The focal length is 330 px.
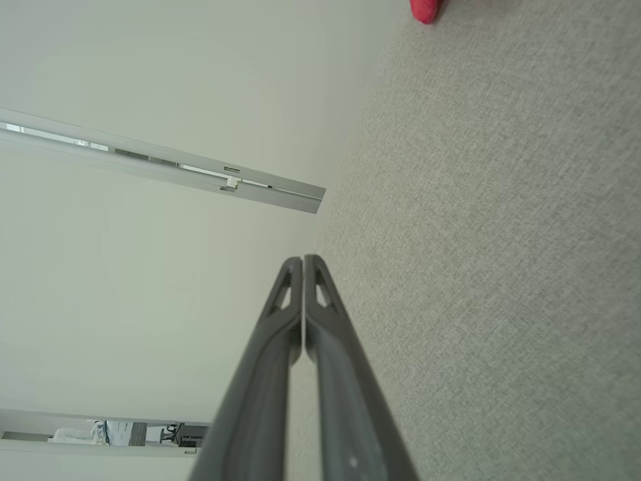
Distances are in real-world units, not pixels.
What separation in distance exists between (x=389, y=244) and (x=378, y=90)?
7.31 inches

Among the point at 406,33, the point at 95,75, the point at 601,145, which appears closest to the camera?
the point at 601,145

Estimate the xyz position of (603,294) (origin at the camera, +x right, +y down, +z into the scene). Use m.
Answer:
(0.107, 0.021, 0.131)

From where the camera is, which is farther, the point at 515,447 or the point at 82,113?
the point at 82,113

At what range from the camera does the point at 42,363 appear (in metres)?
0.971

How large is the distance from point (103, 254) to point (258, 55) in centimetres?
62.2

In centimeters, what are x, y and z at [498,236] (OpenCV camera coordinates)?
(9.0, -0.2, 17.6)

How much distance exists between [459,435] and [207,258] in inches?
31.36

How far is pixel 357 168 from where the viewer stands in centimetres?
35.2

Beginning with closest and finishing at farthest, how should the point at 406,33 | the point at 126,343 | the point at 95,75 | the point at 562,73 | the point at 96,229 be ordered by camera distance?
the point at 562,73
the point at 406,33
the point at 95,75
the point at 96,229
the point at 126,343

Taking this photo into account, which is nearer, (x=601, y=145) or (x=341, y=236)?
(x=601, y=145)

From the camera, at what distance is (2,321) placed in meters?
0.860

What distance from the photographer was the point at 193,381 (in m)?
1.143

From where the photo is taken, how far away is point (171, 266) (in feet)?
2.849

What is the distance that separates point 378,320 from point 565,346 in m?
0.128

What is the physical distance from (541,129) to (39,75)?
81.9 centimetres

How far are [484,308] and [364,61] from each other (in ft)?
2.110

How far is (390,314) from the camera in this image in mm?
243

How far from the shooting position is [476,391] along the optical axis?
0.171m

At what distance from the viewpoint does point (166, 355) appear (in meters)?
1.047

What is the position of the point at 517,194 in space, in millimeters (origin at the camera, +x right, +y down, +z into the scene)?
(97, -23, 170)

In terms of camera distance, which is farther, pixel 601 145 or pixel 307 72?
pixel 307 72

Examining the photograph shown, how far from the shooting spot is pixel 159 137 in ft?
2.253
